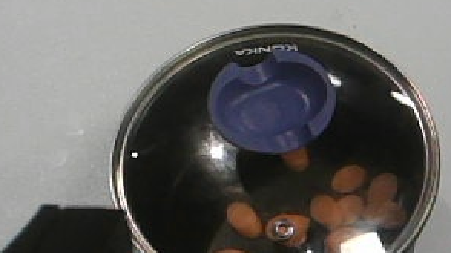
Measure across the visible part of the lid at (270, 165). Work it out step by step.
Real span ≈ 16.9 cm
Edges: (114, 165), (437, 165)
Span in the image = 437 - 114 = 323 px
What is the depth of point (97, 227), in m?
0.10
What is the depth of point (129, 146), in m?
0.40
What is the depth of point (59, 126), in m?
0.51
